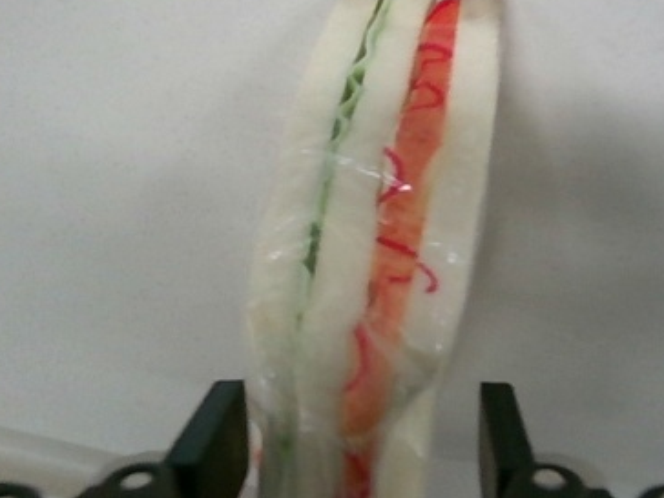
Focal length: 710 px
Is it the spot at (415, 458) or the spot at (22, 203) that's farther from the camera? the spot at (22, 203)
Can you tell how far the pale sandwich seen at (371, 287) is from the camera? 14.7 centimetres
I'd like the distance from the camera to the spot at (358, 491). 15.4 centimetres
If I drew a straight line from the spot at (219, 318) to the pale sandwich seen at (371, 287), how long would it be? 11.4 centimetres
